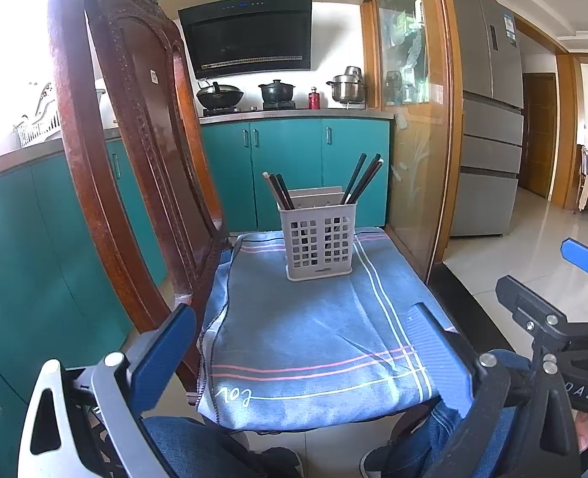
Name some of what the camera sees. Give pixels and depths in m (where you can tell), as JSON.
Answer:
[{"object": "fridge", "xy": [488, 130], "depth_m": 1.213}, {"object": "glass door", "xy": [412, 130]}, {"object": "white perforated utensil basket", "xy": [318, 242], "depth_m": 0.488}, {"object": "blue striped cloth", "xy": [311, 341], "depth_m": 0.371}]

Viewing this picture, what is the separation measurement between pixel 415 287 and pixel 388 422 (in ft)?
1.46

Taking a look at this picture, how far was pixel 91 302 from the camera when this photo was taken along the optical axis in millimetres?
632

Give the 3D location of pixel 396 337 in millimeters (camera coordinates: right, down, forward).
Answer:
(155, 150, 351)

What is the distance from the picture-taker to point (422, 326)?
0.09m

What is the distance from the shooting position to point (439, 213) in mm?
988

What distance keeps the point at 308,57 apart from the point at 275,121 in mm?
704

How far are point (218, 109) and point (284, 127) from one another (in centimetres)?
49.8

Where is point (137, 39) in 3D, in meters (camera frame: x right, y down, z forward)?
(-0.231, -0.287, 0.238)

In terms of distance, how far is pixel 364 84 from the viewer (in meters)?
1.66

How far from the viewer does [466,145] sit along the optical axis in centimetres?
127.8

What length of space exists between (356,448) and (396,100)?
1.68 metres

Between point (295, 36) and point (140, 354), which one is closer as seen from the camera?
point (140, 354)

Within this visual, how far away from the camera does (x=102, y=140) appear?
0.17 meters

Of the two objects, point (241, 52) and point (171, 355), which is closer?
point (171, 355)

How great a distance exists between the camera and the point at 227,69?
5.212ft

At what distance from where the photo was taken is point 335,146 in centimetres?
145.3

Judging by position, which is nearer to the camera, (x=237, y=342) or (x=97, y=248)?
(x=97, y=248)
